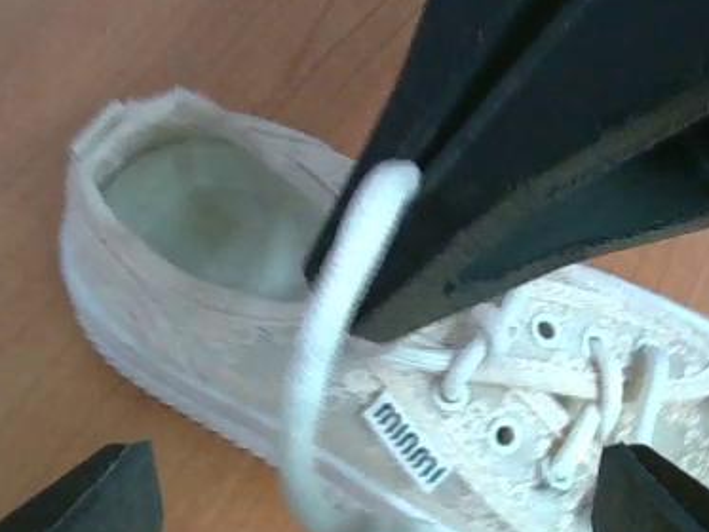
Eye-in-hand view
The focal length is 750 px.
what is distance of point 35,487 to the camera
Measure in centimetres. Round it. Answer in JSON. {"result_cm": 22}
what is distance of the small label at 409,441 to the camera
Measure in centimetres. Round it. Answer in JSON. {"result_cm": 18}
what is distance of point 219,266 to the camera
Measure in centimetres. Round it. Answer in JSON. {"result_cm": 18}
